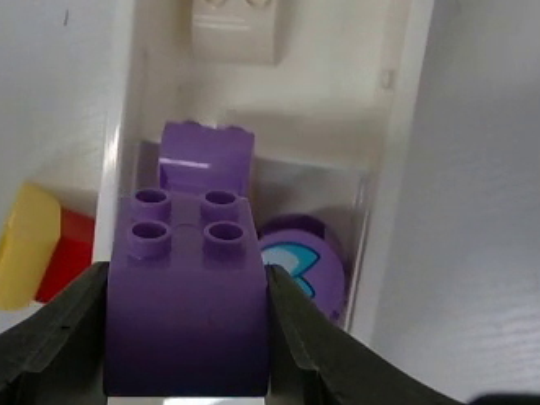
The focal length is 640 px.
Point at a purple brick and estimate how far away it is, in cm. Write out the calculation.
Pixel: (186, 315)
Edges: (108, 293), (265, 293)
Size in pixels = 265 - 108 = 157 px
Actual size ≈ 3.1 cm
Distance from the camera = focal length * actual size / size in pixels = 640 * 3.1 / 157 = 12.6 cm
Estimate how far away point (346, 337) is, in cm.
9.9
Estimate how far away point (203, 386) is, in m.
0.123
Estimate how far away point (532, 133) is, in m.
0.248
